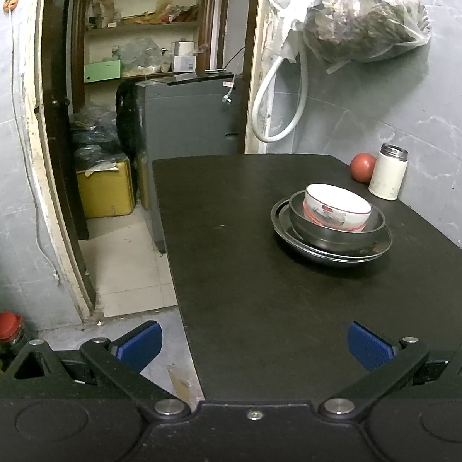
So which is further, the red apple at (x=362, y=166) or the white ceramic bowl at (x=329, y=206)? the red apple
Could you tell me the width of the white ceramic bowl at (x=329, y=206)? about 8.2 cm
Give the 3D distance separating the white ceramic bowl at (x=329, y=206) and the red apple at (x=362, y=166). about 33.3 cm
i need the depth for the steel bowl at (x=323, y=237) about 32.6 cm
